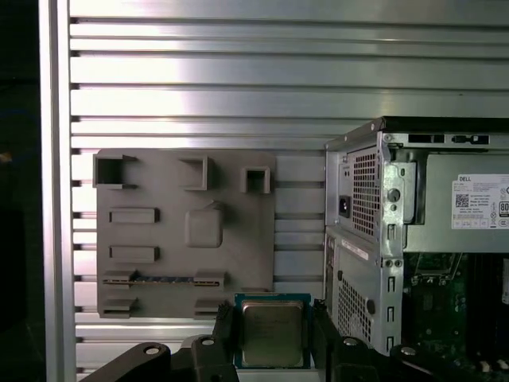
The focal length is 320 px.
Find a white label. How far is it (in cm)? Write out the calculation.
Pixel: (479, 194)
Endpoints: (480, 174), (480, 228)
Size in pixels = 228 - 174 = 54 px
Actual size: about 4.2 cm
Depth = focal length * actual size / size in pixels = 320 * 4.2 / 54 = 24.9 cm
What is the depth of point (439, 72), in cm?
39.5
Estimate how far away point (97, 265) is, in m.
0.39
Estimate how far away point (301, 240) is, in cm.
39.9
